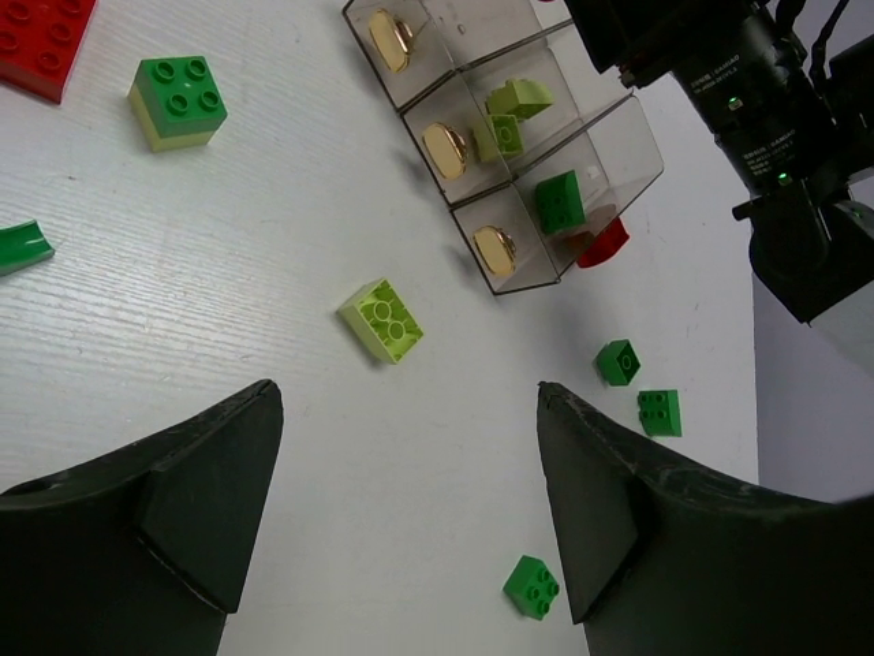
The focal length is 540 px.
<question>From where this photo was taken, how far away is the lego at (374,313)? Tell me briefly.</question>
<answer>Looks like 13.2 inches.</answer>
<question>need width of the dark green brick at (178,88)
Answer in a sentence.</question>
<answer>I'd estimate 1.4 inches.</answer>
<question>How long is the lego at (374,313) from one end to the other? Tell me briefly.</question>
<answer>Probably 2.0 inches.</answer>
